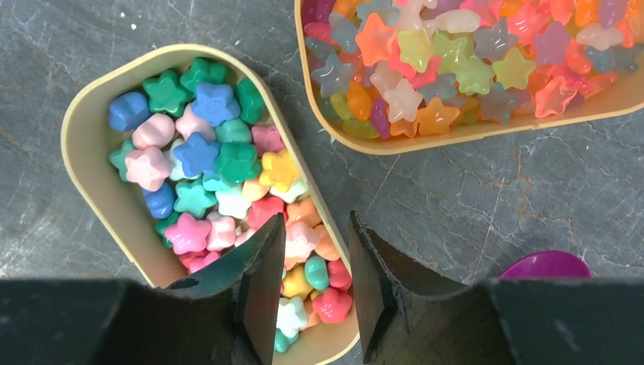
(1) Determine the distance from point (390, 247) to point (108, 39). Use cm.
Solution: It comes to 18.4 cm.
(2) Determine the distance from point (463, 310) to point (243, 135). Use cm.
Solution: It comes to 15.1 cm.
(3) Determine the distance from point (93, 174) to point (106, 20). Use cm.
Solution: It comes to 8.3 cm.
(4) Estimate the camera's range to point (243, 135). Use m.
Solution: 0.173 m.
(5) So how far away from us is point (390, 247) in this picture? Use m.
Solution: The camera is 0.104 m from point (390, 247).
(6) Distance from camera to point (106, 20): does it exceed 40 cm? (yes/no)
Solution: no
